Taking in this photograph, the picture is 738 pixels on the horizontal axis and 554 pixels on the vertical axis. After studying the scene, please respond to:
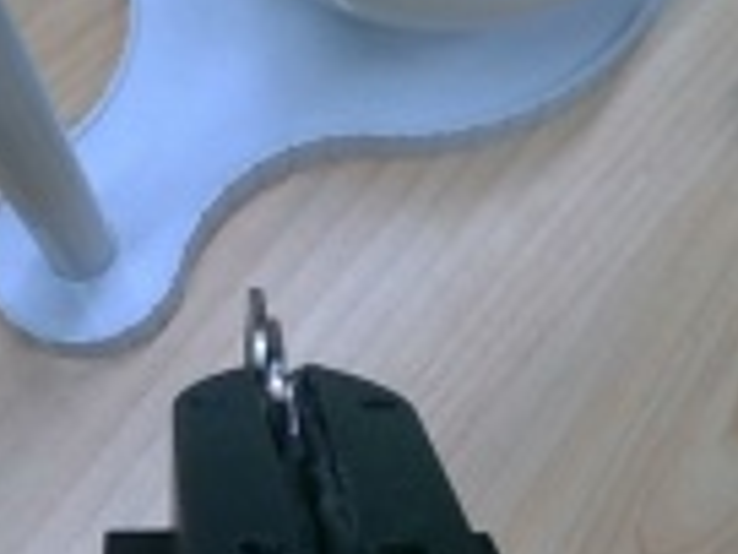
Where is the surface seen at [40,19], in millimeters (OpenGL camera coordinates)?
(-100, 78, -355)

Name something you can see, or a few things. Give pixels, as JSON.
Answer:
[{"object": "small metal ring", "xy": [263, 328]}]

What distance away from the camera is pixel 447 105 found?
1.119 ft

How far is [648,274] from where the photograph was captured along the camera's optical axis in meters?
0.343

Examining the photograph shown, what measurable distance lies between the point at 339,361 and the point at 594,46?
0.112 meters

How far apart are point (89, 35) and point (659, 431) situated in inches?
7.83

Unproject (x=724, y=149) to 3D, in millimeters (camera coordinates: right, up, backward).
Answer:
(96, 34, -356)

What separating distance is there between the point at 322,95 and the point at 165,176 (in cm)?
5.0

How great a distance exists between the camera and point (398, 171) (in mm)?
348

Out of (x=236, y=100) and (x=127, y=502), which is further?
(x=236, y=100)

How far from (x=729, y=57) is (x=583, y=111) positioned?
0.044 meters

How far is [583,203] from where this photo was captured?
348 millimetres

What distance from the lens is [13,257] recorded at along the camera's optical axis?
0.318 metres

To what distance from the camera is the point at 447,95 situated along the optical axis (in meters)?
0.342

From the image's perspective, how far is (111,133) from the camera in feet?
1.092

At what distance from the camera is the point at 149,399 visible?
323 millimetres
